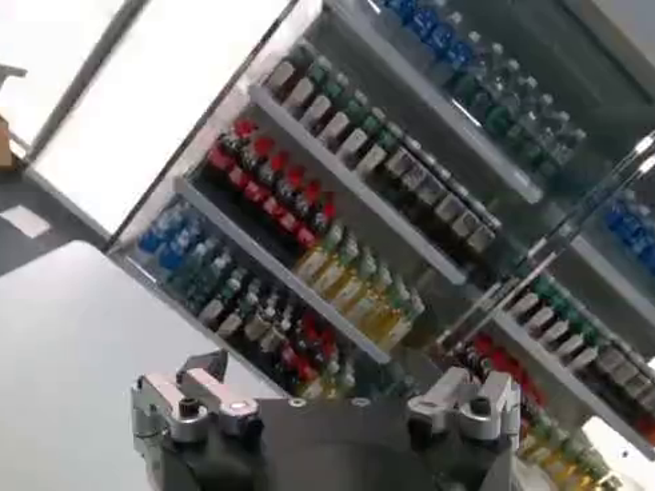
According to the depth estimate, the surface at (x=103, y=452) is 36 centimeters from the camera.
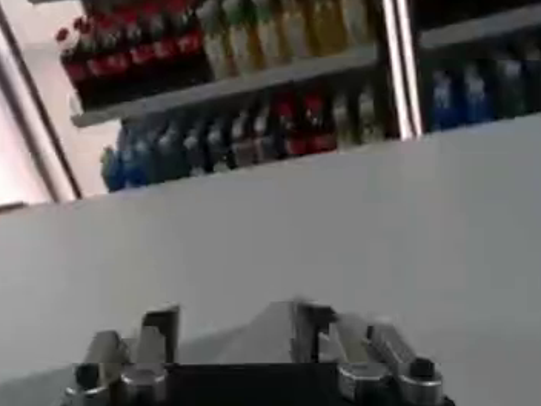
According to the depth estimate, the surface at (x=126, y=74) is 142 centimeters from the camera.
